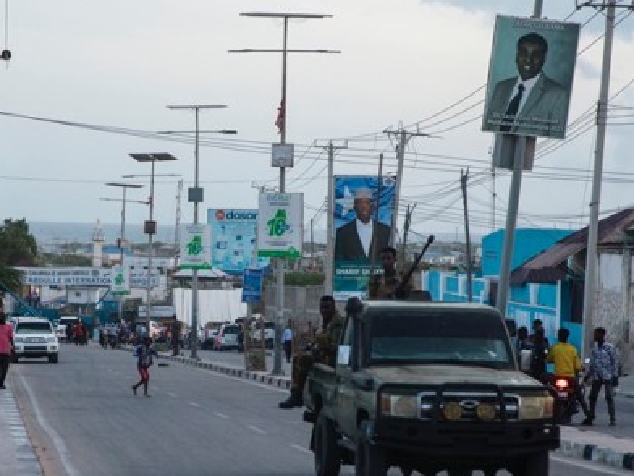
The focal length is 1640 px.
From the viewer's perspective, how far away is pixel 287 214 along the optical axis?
55.0 meters

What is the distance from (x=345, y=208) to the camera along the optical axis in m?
64.3

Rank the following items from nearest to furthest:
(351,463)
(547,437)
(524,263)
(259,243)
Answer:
(547,437) < (351,463) < (259,243) < (524,263)

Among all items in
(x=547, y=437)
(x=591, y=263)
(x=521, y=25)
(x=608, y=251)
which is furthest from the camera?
(x=608, y=251)

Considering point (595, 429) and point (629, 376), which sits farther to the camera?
point (629, 376)

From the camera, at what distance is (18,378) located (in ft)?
158

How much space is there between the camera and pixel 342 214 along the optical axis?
212 ft

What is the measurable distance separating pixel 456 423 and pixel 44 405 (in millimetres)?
20267

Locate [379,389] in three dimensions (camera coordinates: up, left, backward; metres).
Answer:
(-1.39, -0.57, -15.01)

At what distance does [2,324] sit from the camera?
130 ft

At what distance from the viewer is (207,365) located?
67761 mm

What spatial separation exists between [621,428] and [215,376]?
27.2 metres

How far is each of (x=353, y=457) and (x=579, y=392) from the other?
12.4 metres

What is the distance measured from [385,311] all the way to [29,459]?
5.50 m

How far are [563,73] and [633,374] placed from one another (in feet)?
99.4

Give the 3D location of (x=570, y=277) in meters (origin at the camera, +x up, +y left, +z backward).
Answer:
(-1.69, -10.82, -69.59)

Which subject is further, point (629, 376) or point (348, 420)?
point (629, 376)

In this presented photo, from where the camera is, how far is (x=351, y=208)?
6443 centimetres

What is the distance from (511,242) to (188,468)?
12.3m

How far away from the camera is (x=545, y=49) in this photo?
2815 centimetres

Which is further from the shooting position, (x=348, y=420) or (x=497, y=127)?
(x=497, y=127)

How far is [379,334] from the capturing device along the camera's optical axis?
1635 centimetres

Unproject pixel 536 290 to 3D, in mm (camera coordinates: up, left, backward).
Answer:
(-2437, -10154, -75497)
